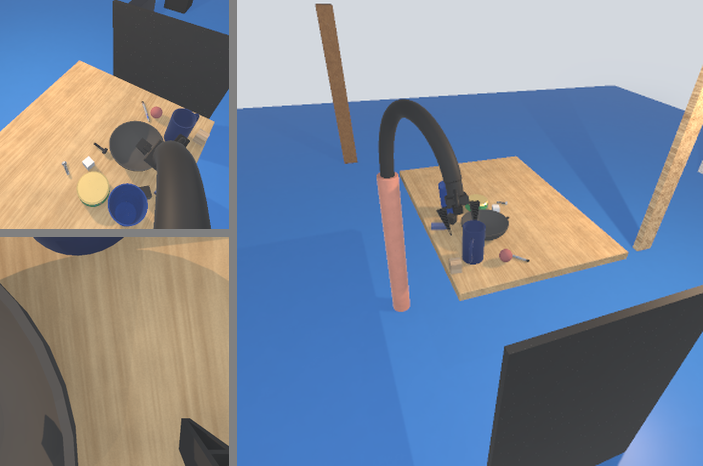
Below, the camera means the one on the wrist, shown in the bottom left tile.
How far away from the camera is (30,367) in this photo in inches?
4.01

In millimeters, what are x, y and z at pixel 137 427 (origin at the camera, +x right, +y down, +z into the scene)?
(11, 35, 112)

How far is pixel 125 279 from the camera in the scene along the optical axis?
0.369 ft

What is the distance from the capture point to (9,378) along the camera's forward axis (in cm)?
11.4

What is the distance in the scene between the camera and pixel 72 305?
115mm

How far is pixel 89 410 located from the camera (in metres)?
0.114

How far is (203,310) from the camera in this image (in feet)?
0.356

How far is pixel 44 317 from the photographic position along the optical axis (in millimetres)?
117

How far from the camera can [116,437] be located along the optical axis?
0.113m

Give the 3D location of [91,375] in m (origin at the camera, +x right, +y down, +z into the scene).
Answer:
(-0.011, 0.011, 0.114)

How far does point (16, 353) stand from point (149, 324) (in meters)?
0.060

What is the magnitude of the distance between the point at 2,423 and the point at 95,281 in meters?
0.081

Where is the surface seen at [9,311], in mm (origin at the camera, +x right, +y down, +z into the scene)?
(-38, -14, 86)

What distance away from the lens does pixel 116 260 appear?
113 millimetres
